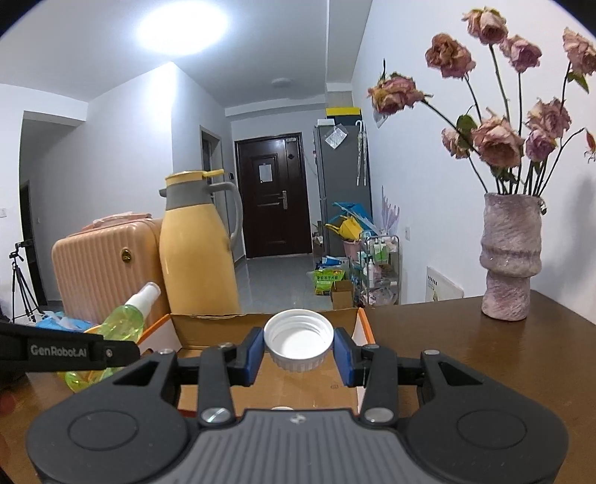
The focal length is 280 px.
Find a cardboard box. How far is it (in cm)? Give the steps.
Location: (342, 289)
Opposite edges: (330, 294), (353, 294)
Span in the image = 353 - 330 = 23 px
True span ≈ 18.1 cm
Depth = focal length × true span / span in the image = 280 × 18.1 / 23 = 220.3 cm
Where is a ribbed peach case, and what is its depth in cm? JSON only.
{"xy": [96, 281], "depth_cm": 46.1}
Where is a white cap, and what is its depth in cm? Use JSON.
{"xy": [143, 299], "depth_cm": 21.6}
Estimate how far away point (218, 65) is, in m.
2.554
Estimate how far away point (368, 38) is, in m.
1.736
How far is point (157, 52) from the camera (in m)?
1.903
